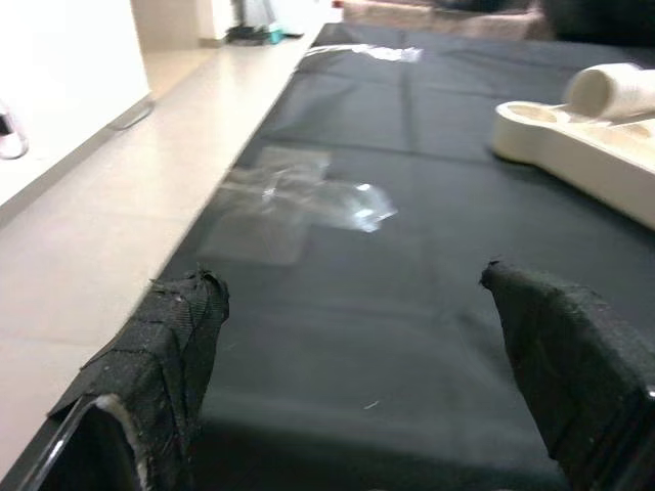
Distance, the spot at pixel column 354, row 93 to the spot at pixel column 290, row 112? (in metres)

roughly 0.10 m

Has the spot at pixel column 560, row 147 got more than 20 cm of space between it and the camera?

yes

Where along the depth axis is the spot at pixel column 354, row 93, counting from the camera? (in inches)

roughly 20 in

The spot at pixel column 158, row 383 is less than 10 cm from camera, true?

yes

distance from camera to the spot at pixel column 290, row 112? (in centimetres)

roughly 44 cm

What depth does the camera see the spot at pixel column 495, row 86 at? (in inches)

roughly 23 in

